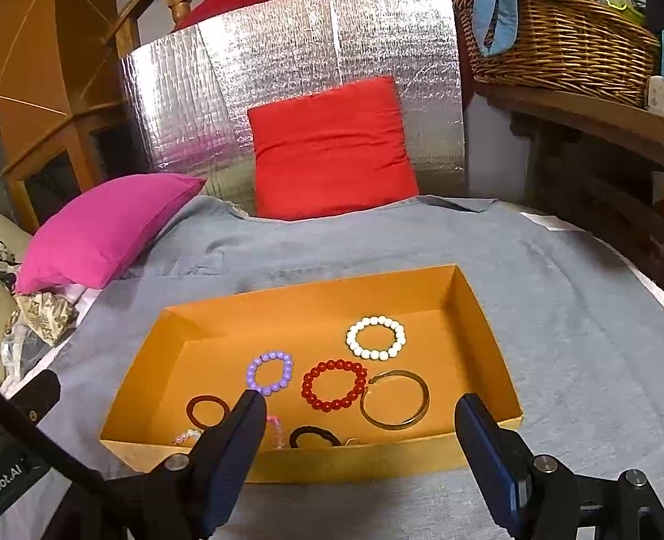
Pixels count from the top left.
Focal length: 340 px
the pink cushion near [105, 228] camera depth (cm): 50.8
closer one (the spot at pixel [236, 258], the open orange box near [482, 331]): open orange box near [482, 331]
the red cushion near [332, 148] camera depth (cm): 81.2
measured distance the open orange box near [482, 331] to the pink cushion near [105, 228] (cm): 60.8
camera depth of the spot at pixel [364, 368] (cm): 32.2
